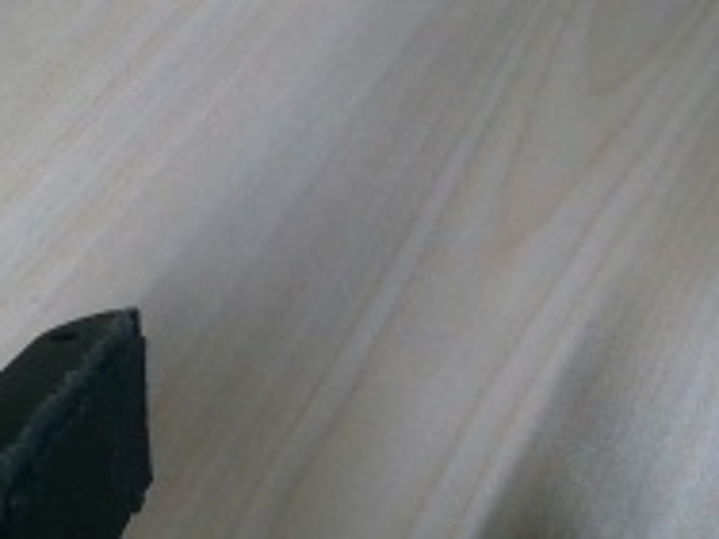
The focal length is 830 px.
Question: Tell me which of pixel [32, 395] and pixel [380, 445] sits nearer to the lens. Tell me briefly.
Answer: Closer: pixel [32, 395]

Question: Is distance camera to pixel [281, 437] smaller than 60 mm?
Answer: no

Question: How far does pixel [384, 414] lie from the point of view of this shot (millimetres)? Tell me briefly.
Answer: 136 mm.

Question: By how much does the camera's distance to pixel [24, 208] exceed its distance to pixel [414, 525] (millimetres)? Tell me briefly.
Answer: About 25 mm.

